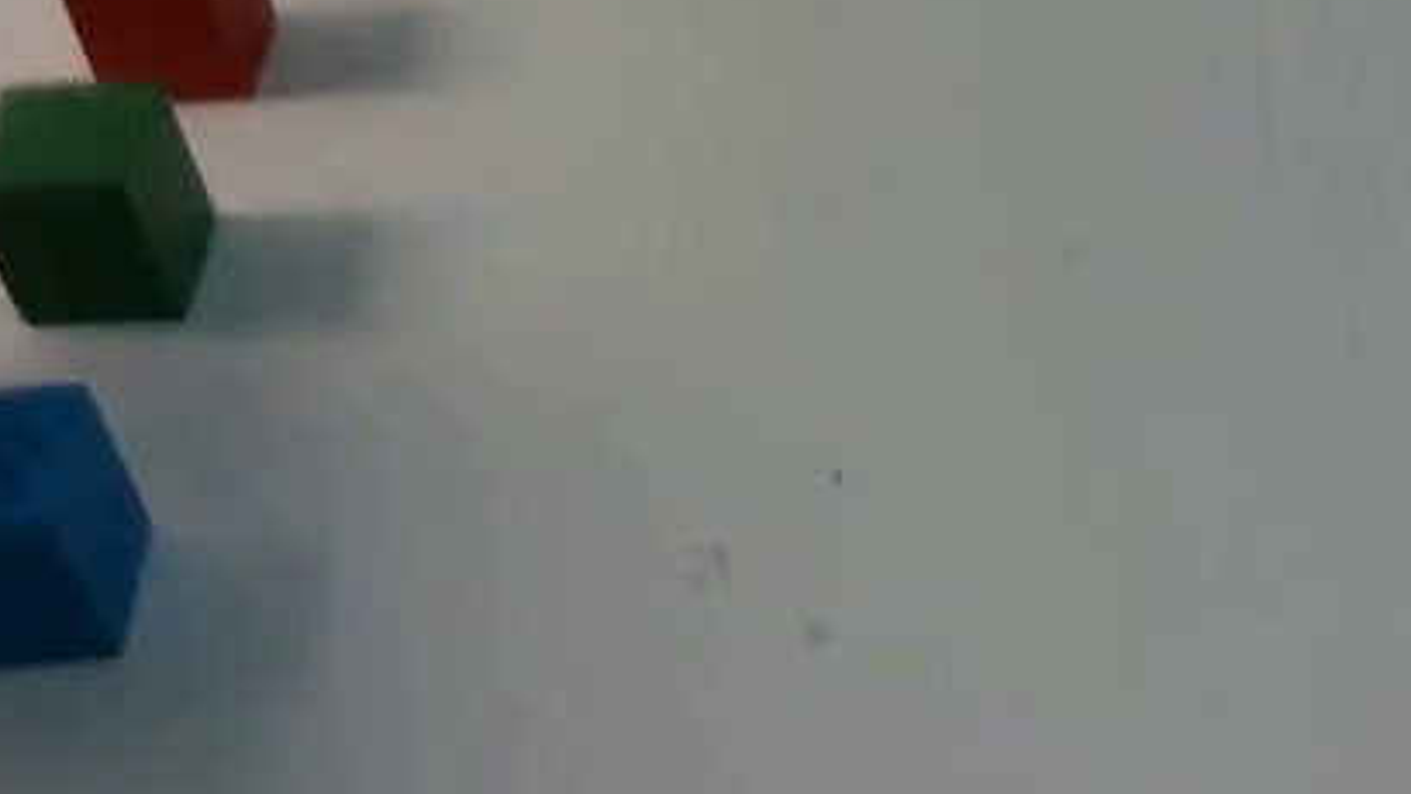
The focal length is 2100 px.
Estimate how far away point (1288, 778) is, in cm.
49.5
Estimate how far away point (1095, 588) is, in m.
0.54
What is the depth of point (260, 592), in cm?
56.0
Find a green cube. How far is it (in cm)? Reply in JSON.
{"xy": [87, 198], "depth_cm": 60.5}
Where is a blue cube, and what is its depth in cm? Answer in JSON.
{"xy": [5, 526], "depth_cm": 51.2}
